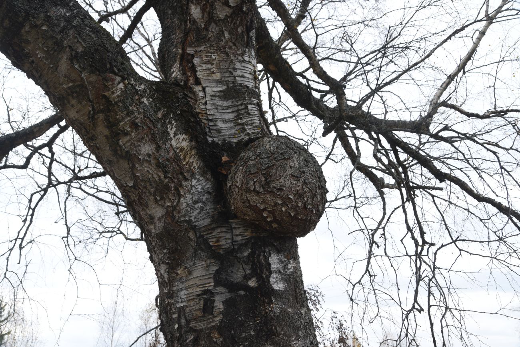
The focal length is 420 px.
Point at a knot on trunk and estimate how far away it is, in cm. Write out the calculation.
Pixel: (278, 187)
Edges: (243, 151), (315, 225)
Size in the image = √((315 − 243)² + (225 − 151)²) = 103 px
Physical size ≈ 31.0 cm
Depth = focal length × physical size ÷ size in the image = 420 × 31.0 ÷ 103 = 126.4 cm
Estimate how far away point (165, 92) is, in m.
1.404
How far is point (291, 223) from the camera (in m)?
1.262
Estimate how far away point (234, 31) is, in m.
1.515
